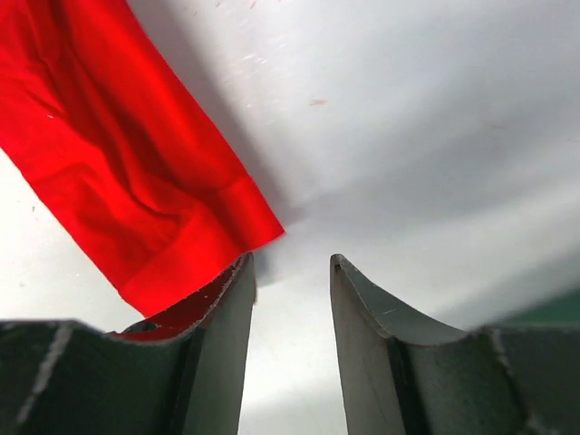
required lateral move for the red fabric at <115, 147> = left
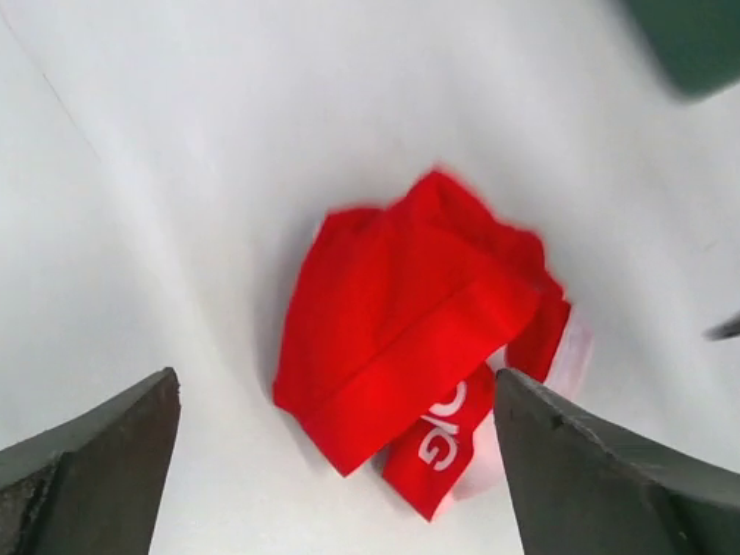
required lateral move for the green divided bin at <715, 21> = right
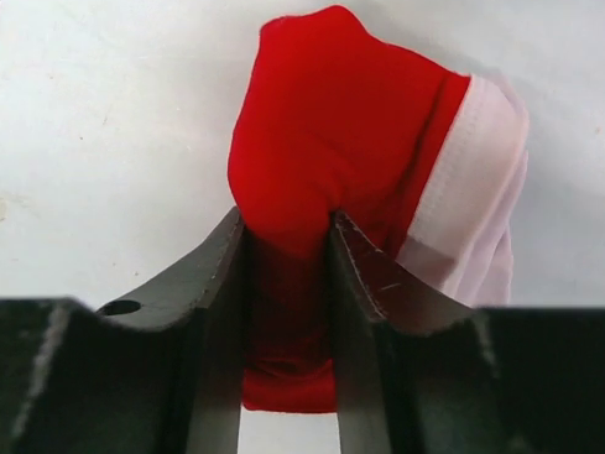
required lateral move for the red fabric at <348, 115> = right
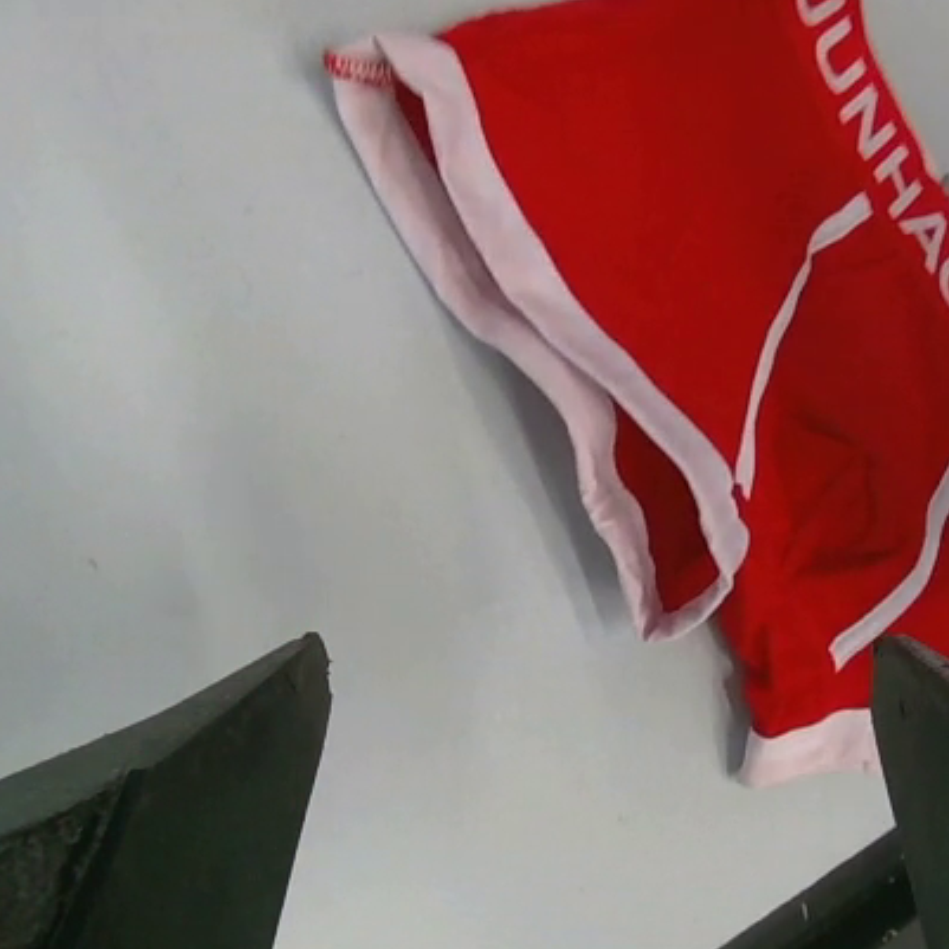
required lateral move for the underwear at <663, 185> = right
